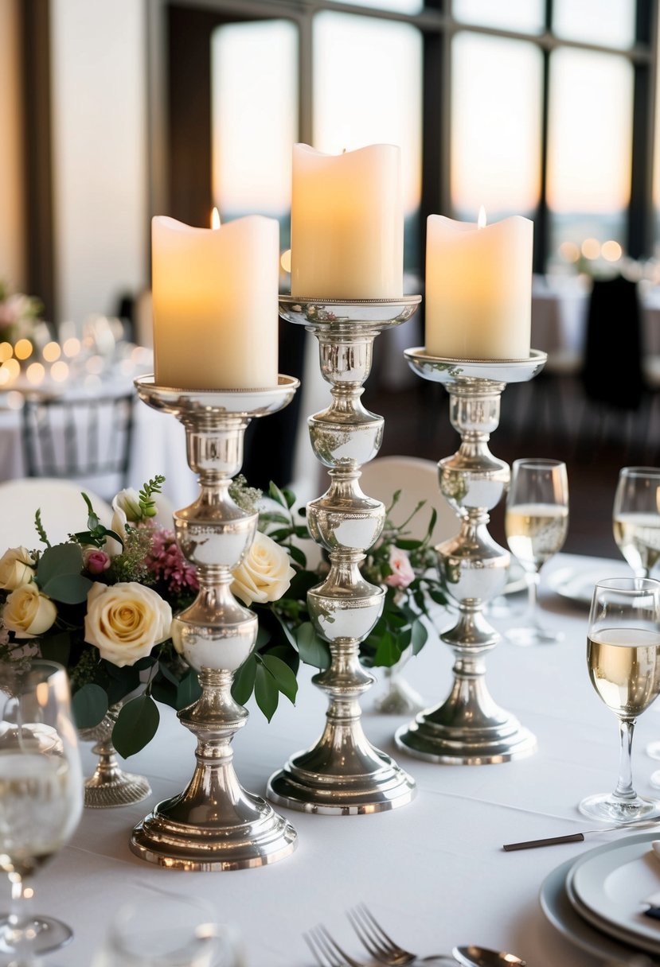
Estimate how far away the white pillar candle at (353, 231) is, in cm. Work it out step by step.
Edge pixels: (346, 151), (346, 299)
Physical span ≈ 12.8 cm
Apparent span = 299 - 151 = 148 px
Focal length ≈ 1210 px
Depth = focal length * physical span / apparent span = 1210 * 12.8 / 148 = 104.6 cm
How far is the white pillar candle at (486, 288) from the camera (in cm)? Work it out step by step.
Edge pixels: (478, 225), (478, 361)
Physical span ≈ 13.2 cm
Apparent span = 361 - 225 = 136 px
Depth = focal length * physical span / apparent span = 1210 * 13.2 / 136 = 117.4 cm
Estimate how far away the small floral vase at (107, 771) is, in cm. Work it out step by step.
Edge pixels: (117, 704), (116, 807)
Physical span ≈ 9.2 cm
Apparent span = sqrt((117 - 116)^2 + (807 - 704)^2) = 103 px
Depth = focal length * physical span / apparent span = 1210 * 9.2 / 103 = 108.1 cm
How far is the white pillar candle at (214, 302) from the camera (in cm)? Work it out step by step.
Edge pixels: (237, 218), (236, 390)
Physical span ≈ 13.0 cm
Apparent span = sqrt((237 - 236)^2 + (390 - 218)^2) = 172 px
Depth = focal length * physical span / apparent span = 1210 * 13.0 / 172 = 91.5 cm
